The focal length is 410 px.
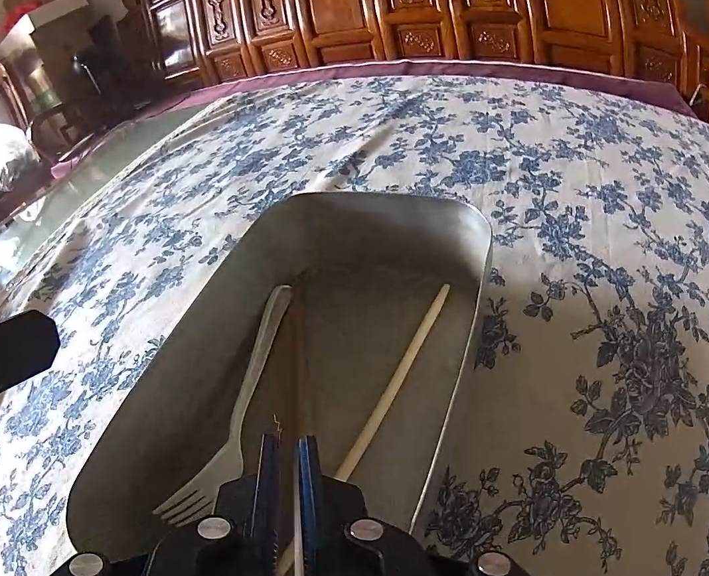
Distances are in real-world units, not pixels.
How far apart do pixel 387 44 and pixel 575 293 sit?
1.150 meters

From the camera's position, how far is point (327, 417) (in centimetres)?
18.3

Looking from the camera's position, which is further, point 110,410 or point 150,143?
point 150,143

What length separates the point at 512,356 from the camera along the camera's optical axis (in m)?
0.192

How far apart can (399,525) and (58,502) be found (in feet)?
0.624

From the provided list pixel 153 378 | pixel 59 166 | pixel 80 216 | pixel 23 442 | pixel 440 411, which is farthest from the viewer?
pixel 59 166

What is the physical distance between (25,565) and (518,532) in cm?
25.6

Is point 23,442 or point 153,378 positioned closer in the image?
point 153,378

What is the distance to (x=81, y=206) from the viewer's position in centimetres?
48.4

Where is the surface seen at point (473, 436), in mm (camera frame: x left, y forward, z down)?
(-54, 165, 63)

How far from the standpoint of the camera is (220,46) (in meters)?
1.293

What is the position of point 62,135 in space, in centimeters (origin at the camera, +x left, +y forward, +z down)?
(113.8, 127.3, -68.4)

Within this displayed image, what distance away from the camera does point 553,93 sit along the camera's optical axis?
1.464ft

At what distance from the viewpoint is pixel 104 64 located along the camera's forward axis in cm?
131.0

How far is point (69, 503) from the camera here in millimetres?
108

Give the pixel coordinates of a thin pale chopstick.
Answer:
(300,571)

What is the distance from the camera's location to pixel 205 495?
14.7 cm

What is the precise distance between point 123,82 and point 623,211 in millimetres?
1885

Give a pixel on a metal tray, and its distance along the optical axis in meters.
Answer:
[157,365], 0.156 meters

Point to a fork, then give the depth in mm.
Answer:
(253, 365), 198 mm

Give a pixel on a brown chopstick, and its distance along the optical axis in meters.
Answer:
[298, 352], 0.214 meters
